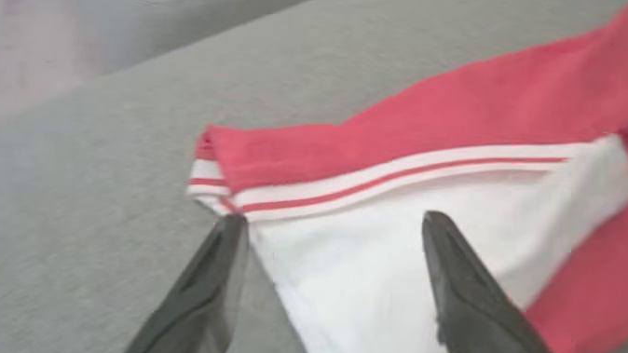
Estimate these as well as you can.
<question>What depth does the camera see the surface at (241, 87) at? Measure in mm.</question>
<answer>283</answer>
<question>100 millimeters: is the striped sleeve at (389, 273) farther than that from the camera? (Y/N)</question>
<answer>Y</answer>
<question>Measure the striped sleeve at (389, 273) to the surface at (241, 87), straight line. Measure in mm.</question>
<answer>164</answer>
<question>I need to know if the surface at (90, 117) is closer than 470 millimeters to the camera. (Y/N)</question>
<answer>Y</answer>
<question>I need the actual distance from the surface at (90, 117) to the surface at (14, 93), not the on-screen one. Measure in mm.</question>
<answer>846</answer>
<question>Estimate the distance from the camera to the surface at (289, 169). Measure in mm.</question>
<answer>196</answer>
